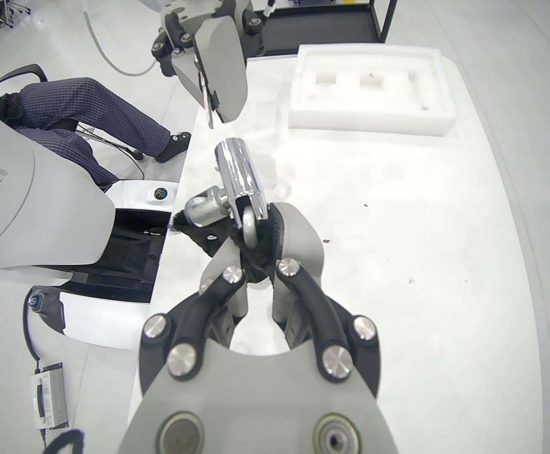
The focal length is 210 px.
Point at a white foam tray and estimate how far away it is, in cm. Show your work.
Pixel: (348, 87)
Endpoints: (292, 83), (450, 92)
Size in the image = sqrt((450 - 292)^2 + (92 - 83)^2) = 158 px
Physical size ≈ 30.2 cm
Depth = focal length * physical size / size in the image = 210 * 30.2 / 158 = 40.1 cm
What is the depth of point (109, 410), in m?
0.82
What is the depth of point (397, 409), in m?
0.24
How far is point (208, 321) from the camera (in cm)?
7.0
